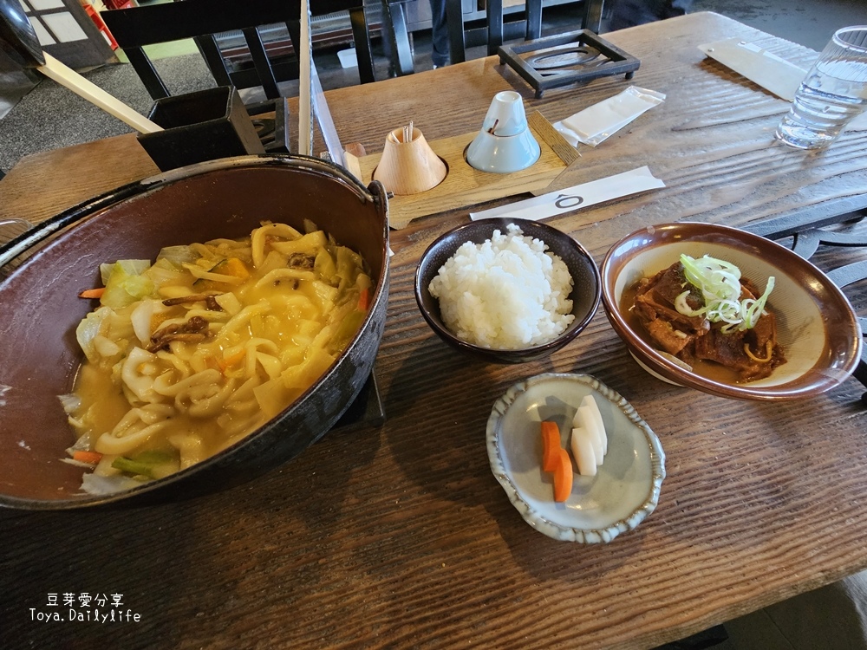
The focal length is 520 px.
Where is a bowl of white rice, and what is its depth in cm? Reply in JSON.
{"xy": [507, 289], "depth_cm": 30.1}
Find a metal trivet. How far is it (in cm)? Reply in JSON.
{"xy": [567, 59], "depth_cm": 60.1}
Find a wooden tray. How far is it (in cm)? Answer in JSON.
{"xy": [472, 178], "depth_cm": 45.3}
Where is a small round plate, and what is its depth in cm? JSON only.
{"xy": [588, 494], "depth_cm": 27.3}
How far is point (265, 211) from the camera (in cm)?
35.2
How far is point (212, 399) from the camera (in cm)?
28.6
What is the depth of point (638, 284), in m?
0.341
